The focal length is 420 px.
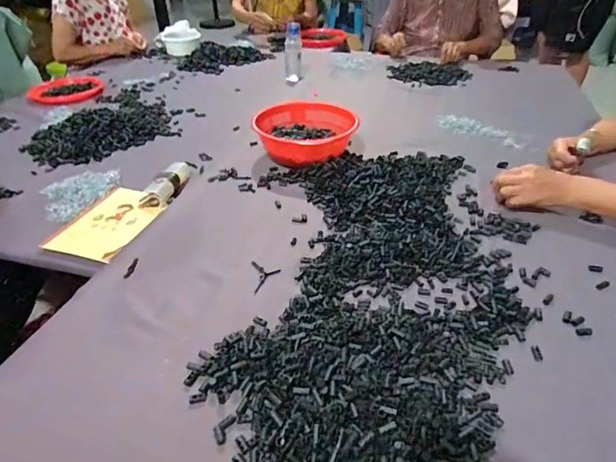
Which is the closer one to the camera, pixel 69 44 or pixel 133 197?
pixel 133 197

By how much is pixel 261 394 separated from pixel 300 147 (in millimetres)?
568

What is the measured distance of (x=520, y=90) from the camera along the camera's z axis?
1.445 m

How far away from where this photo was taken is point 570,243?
73.2 cm

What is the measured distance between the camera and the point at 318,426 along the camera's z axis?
0.437 meters

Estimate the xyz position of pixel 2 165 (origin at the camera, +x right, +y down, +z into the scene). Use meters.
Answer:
(-0.940, -0.201, 1.298)

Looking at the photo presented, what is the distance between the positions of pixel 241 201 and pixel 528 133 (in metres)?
0.790

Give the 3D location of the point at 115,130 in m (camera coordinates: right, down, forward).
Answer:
(-0.518, -0.270, 1.137)

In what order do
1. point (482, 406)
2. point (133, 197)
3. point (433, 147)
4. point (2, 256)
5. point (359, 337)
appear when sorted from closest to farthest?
point (482, 406)
point (359, 337)
point (2, 256)
point (133, 197)
point (433, 147)

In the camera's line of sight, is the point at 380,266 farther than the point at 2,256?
No

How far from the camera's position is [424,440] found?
1.395 ft

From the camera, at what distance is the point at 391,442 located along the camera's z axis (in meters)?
0.421

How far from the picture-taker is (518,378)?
1.690 ft

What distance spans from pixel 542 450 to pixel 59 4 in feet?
7.567

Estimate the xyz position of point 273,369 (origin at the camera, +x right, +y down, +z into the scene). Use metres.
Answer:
(-0.041, 0.162, 0.496)

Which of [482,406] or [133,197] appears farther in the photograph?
[133,197]

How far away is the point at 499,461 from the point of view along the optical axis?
1.413ft

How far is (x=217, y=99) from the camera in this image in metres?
1.464

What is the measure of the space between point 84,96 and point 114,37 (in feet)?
2.542

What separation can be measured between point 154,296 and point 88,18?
1.892 metres

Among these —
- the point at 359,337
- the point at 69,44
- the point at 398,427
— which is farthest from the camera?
the point at 69,44

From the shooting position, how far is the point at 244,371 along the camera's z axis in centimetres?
50.1
